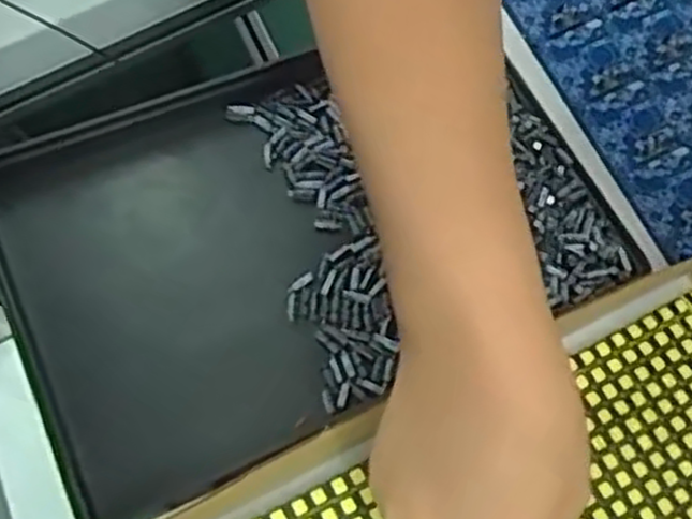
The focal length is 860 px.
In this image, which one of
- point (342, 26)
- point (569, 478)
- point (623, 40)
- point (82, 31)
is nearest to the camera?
point (569, 478)

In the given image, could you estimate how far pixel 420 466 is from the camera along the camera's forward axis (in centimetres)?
29.9

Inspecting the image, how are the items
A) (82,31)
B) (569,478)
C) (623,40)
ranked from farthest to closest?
(82,31)
(623,40)
(569,478)

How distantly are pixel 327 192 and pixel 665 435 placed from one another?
0.205 metres

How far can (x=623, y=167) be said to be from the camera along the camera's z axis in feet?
1.556

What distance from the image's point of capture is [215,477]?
14.79 inches

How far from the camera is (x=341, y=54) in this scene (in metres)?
0.340

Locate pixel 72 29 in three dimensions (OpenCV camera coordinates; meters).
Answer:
(-0.231, -0.196, 0.749)

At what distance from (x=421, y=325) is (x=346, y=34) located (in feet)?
0.391

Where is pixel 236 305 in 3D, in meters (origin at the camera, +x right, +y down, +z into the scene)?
(-0.054, 0.023, 0.436)

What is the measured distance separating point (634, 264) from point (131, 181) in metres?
0.263

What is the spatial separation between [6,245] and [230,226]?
107 millimetres

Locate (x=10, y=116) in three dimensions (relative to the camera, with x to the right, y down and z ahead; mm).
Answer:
(-313, -134, 827)

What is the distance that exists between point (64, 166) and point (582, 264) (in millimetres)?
269

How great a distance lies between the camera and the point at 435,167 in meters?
0.311

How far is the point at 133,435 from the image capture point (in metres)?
0.399

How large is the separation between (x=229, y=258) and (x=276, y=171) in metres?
0.053

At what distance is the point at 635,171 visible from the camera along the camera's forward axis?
472 millimetres

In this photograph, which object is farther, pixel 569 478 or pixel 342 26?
pixel 342 26

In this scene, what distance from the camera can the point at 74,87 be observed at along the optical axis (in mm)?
814

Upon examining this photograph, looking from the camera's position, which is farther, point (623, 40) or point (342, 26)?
point (623, 40)

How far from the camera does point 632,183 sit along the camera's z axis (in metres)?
0.470
